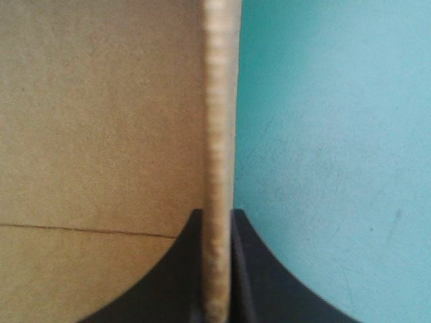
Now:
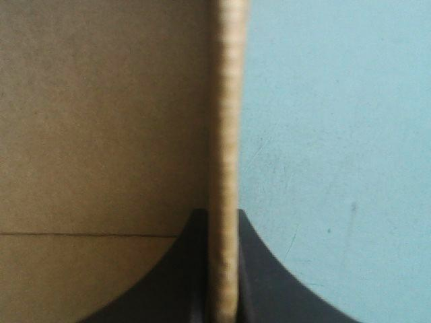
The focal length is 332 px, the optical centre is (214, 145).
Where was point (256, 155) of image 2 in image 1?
[314, 161]
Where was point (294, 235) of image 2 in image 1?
[339, 227]
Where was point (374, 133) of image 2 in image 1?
[429, 153]
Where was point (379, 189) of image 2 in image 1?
[427, 201]
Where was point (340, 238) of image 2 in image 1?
[382, 237]
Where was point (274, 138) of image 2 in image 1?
[331, 149]
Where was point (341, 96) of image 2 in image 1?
[399, 120]
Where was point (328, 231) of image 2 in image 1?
[371, 229]
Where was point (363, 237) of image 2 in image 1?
[405, 240]
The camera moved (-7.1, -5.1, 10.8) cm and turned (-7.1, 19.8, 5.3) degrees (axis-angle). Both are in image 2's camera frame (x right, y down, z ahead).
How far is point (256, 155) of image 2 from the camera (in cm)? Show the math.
Same point in image 1: (314, 161)
Lens distortion: small
With the camera's turn undone = (314, 161) rotated by (7.1, -19.8, -5.3) degrees = (196, 116)
Parallax in x = 196 - 256 = -60 px
Pixels from centre = 196 - 214 = -18 px
Depth = (focal length * move right - pixels from centre * move ahead) / parallax = (332 * (-7.1) - (-18) * 10.8) / (-60) = (-2357.2 - (-194.4)) / (-60) = -2162.8 / (-60) = 36.0 cm
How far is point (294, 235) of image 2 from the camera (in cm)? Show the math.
Same point in image 1: (339, 227)
Lens distortion: small
With the camera's turn undone = (339, 227) rotated by (7.1, -19.8, -5.3) degrees = (222, 174)
Parallax in x = 222 - 294 = -72 px
Pixels from centre = 222 - 214 = 8 px
Depth = (focal length * move right - pixels from centre * move ahead) / parallax = (332 * (-7.1) - 8 * 10.8) / (-72) = (-2357.2 - 86.4) / (-72) = -2443.6 / (-72) = 33.9 cm
